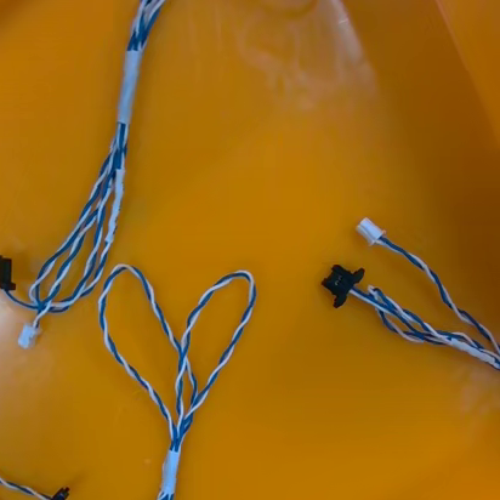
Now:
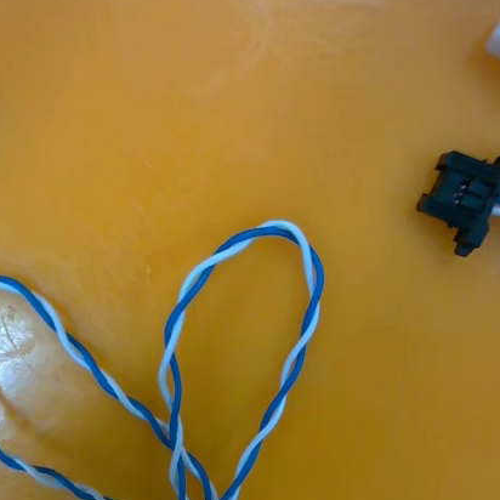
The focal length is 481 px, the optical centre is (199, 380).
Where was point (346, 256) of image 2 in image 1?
[288, 296]
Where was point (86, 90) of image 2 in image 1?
[196, 204]
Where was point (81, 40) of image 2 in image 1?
[200, 185]
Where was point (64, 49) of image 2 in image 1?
[192, 187]
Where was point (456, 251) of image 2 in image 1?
[333, 305]
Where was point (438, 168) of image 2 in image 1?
[331, 269]
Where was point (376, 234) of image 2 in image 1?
[302, 290]
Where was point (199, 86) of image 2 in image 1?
[243, 214]
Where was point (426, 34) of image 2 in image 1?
[335, 217]
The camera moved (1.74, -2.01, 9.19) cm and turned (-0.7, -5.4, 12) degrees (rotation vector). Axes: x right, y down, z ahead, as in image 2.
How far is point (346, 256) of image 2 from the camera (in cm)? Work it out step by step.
Match in image 1: (288, 296)
Lens distortion: small
Without the rotation = (288, 296) rotated by (0.7, 5.4, -12) degrees = (315, 266)
Parallax in x = 315 - 346 = -31 px
Pixels from centre = 315 - 199 = 116 px
Depth = (focal length · move right - pixels from centre · move ahead) / parallax = (481 · 1.74 - 116 · 9.19) / (-31) = (836.94 - 1066.04) / (-31) = -229.1 / (-31) = 7.4 cm
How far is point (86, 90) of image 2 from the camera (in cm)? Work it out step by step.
Match in image 1: (196, 204)
Lens distortion: small
Without the rotation = (196, 204) rotated by (0.7, 5.4, -12) degrees = (204, 197)
Parallax in x = 204 - 86 = 118 px
Pixels from centre = 204 - 199 = 5 px
Depth = (focal length · move right - pixels from centre · move ahead) / parallax = (481 · 1.74 - 5 · 9.19) / 118 = (836.94 - 45.95) / 118 = 790.99 / 118 = 6.7 cm
